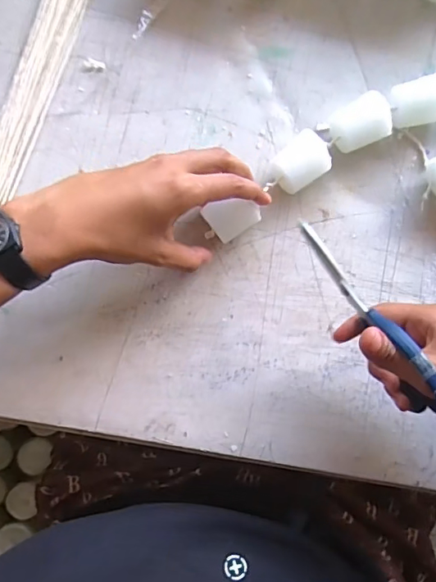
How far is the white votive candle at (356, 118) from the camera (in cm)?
41.5
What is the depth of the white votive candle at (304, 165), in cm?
41.0
